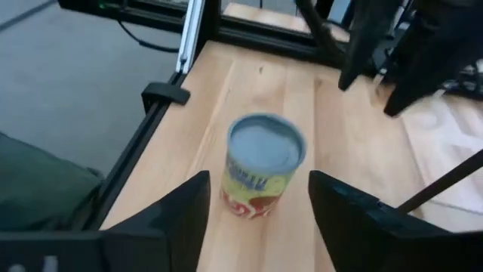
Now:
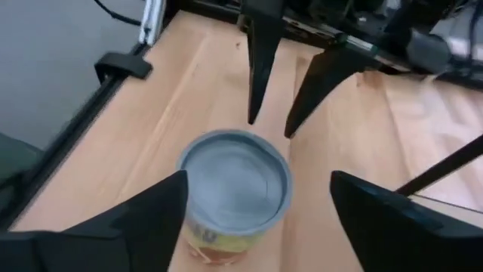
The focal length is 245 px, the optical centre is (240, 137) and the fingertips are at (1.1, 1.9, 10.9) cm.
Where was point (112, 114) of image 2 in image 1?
[161, 137]
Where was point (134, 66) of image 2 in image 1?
[174, 93]
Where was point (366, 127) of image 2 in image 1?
[381, 139]
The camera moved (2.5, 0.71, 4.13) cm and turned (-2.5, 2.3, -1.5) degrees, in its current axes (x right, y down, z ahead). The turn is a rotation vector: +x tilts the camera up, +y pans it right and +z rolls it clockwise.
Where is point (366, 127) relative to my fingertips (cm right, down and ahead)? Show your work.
Same point in image 1: (381, 139)
Lens distortion: small
Corrected for the turn = (381, 139) rotated by (2.5, -2.3, 1.5) degrees = (368, 132)
Disparity in y = 132 − 127 = 5 px, too small to triangulate
Estimated depth ≈ 30.1 cm
Right of the camera = (x − centre x) × depth ÷ focal length = (366 − 240) × 30.1 ÷ 245 = 15.5 cm
Down from the camera = (y − centre y) × depth ÷ focal length = (127 − 137) × 30.1 ÷ 245 = -1.2 cm
Offset = (right, down, depth) − fingertips = (15.5, -1.2, 30.1) − (1.1, 1.9, 10.9) = (14.4, -3.1, 19.2) cm
Between the fingers? no
